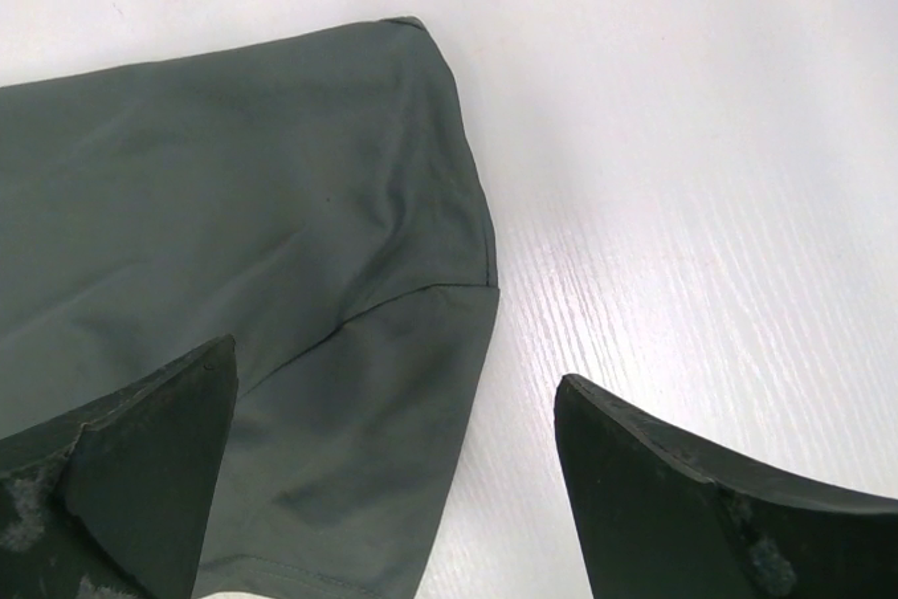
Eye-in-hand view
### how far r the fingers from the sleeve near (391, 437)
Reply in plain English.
That's about 4.2 inches.

